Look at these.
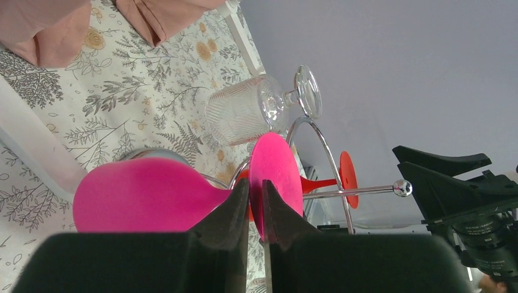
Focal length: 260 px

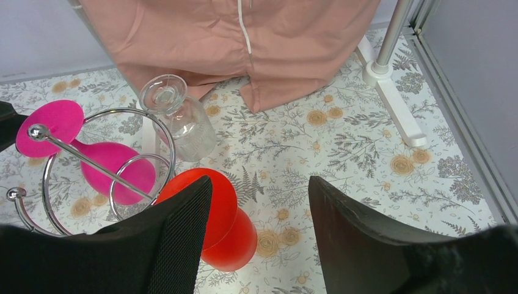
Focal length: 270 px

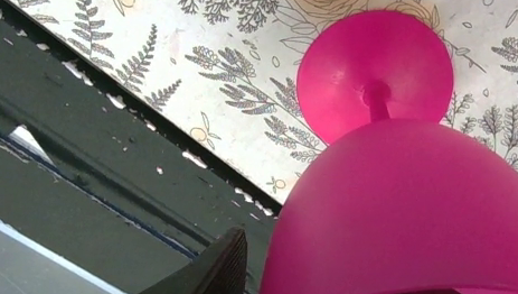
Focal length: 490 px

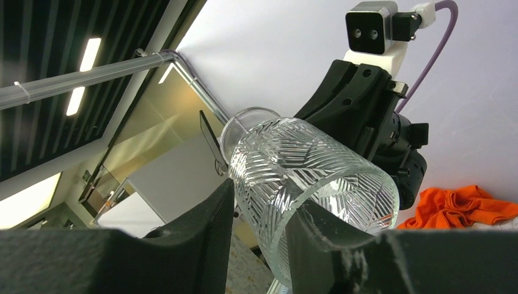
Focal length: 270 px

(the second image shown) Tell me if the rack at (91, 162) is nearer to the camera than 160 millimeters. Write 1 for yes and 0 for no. 0
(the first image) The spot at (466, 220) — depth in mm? 323
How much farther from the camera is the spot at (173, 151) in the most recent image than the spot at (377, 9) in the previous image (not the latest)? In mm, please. 2375
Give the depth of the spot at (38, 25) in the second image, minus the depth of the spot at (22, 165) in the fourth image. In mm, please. -2675
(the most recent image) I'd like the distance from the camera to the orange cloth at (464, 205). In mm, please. 661
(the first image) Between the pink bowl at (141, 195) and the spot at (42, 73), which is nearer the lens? pink bowl at (141, 195)
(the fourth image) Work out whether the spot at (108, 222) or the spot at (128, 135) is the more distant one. spot at (128, 135)
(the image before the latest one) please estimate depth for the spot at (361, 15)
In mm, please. 215
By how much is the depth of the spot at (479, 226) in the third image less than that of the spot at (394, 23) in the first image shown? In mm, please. 559
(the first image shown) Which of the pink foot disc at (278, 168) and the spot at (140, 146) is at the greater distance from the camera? spot at (140, 146)
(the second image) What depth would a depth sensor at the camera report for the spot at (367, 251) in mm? 68
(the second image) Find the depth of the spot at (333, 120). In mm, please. 537
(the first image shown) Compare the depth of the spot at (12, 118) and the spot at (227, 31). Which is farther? spot at (227, 31)
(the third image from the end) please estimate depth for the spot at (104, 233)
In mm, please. 72
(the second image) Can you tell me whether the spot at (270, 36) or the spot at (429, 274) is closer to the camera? spot at (429, 274)
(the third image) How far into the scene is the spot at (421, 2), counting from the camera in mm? 209
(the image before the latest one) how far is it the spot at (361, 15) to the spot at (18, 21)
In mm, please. 158
